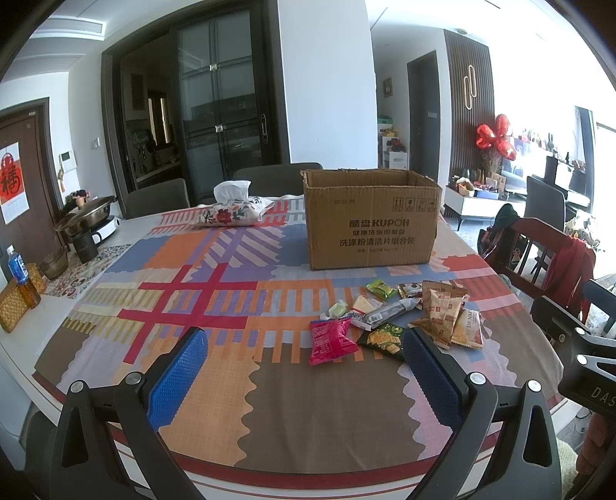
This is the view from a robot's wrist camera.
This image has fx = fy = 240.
The small green packet at pixel (380, 289) is how far from the camera?
341mm

the floral tissue pouch at pixel (235, 209) further from lens than the pink bag at pixel (330, 340)
(yes/no)
yes

How far does pixel (246, 146) sit from the open cardboard box at pixel (371, 227)?
1462mm

Estimate depth: the patterned tablecloth at pixel (192, 292).
384mm

Distance, the floral tissue pouch at pixel (235, 209) to the small green packet at pixel (380, 289)?
431mm

How much is the distance from the pink bag at pixel (330, 340) to pixel (233, 392)?
125mm

What's the z-distance of the open cardboard box at pixel (371, 227) from the camera?
367mm

Can you see whether pixel (190, 146) or pixel (317, 365) is farther from the camera?
pixel (190, 146)

